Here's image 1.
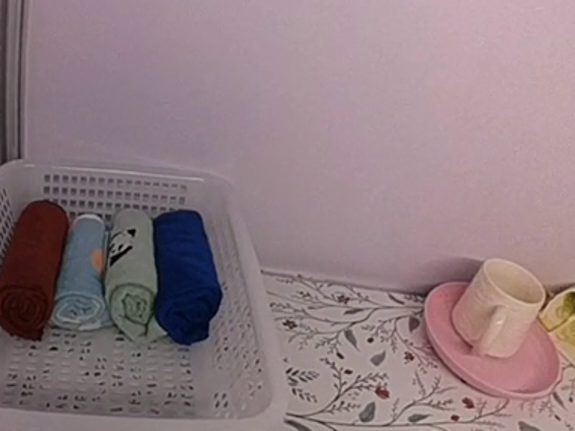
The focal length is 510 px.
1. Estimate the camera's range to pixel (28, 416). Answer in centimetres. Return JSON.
{"estimate_cm": 26.3}
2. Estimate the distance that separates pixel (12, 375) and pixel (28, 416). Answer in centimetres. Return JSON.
{"estimate_cm": 15.7}
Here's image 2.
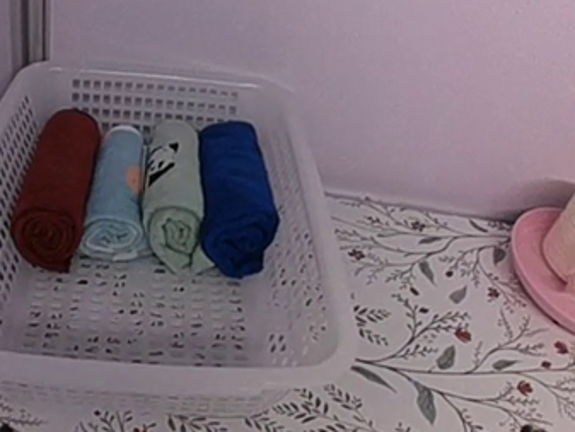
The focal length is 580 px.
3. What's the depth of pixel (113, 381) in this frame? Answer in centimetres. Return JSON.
{"estimate_cm": 28.7}
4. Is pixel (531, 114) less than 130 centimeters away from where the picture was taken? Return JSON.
{"estimate": true}
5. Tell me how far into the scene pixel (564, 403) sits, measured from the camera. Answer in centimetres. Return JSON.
{"estimate_cm": 45.4}
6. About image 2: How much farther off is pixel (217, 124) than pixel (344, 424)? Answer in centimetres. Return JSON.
{"estimate_cm": 15.4}
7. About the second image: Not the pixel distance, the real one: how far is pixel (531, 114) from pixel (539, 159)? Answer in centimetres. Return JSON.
{"estimate_cm": 6.1}
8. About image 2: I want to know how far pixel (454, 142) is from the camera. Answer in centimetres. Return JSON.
{"estimate_cm": 60.3}
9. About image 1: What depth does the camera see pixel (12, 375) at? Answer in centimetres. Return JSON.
{"estimate_cm": 39.2}
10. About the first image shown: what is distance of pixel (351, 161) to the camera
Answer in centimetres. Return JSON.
{"estimate_cm": 58.8}
